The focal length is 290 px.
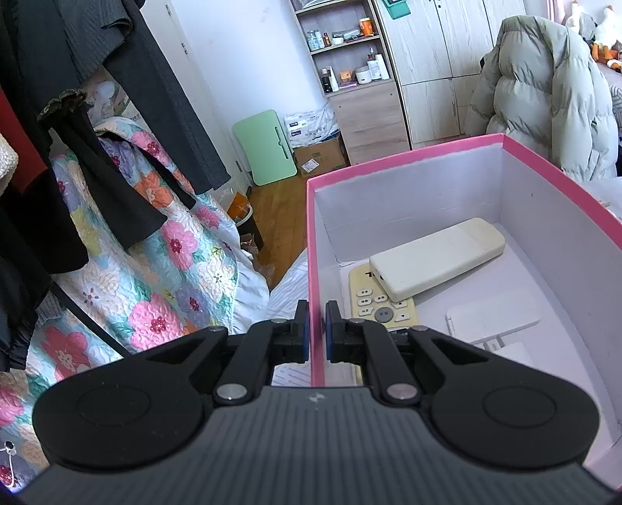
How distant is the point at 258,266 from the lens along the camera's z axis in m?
1.550

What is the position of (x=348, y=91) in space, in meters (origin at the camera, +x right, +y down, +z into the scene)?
(0.235, -0.961, 1.686)

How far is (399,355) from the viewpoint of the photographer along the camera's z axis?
7.4 centimetres

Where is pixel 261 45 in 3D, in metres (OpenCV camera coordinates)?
(-0.354, -1.394, 1.715)

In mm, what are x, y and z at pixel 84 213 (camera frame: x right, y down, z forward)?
(-499, -60, 494)

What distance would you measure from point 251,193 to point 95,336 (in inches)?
77.04

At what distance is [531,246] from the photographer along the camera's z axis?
0.731ft

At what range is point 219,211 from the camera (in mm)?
1081

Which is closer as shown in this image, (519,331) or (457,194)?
(519,331)

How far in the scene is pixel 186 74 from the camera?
1.655 metres

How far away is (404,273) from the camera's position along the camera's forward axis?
0.803 ft

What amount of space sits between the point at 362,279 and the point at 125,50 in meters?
0.832

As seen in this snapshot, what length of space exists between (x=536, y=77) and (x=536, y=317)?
897 millimetres

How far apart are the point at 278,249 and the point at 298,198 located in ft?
1.723

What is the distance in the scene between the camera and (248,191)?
2321mm

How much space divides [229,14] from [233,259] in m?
1.784

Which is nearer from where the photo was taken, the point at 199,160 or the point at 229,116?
the point at 199,160

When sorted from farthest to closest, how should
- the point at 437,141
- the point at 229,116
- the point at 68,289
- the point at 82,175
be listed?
the point at 229,116 > the point at 437,141 > the point at 82,175 > the point at 68,289

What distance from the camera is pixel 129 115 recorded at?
0.717 m

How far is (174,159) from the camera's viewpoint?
0.795 meters

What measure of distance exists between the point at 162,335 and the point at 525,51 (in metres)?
1.364

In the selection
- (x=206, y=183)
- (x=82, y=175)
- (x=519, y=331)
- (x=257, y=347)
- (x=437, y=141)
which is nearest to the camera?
(x=257, y=347)

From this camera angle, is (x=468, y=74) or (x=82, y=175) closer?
(x=82, y=175)
